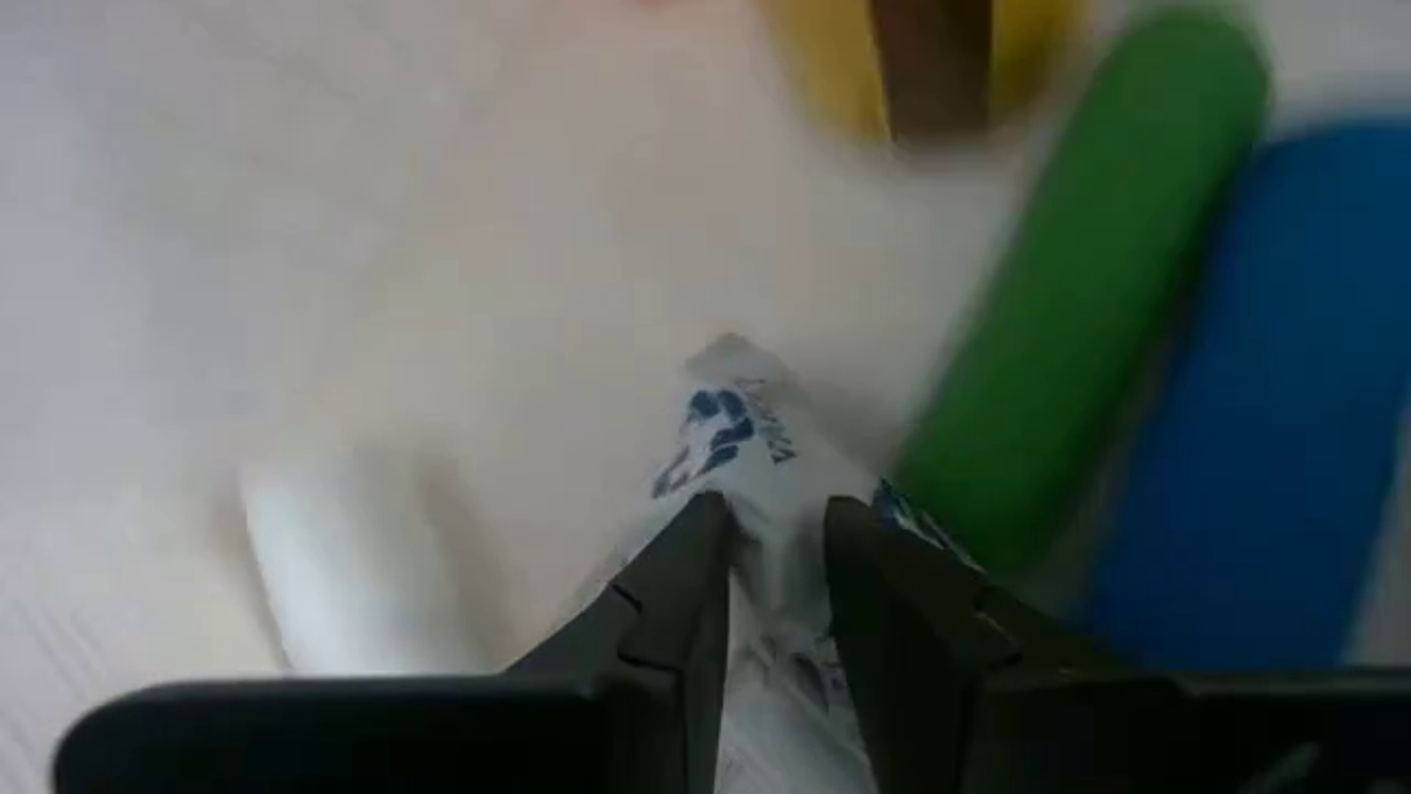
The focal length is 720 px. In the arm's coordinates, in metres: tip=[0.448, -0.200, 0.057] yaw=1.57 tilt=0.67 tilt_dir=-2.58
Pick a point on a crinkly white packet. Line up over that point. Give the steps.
Crinkly white packet: pixel (746, 462)
Spot straight below the gripper: (789, 521)
Gap right in the picture ≈ -0.004 m
Gap up in the picture ≈ 0.008 m
Picture right, in the arm's axes = (cos(yaw), sin(yaw)) = (cos(1.57), sin(1.57)) = (0.001, 1.000)
Picture up, in the arm's axes = (-sin(yaw), cos(yaw)) = (-1.000, 0.001)
Move = gap right * picture right + gap up * picture up = -0.004 * (0.001, 1.000) + 0.008 * (-1.000, 0.001) = (-0.008, -0.004) m
Target = tip + move = (0.448, -0.200) + (-0.008, -0.004) = (0.440, -0.204) m
Length of the move = sqrt((-0.008)^2 + (-0.004)^2) = 0.009 m
Lined up already (within 0.02 m)? 0.009 < 0.02, so yes
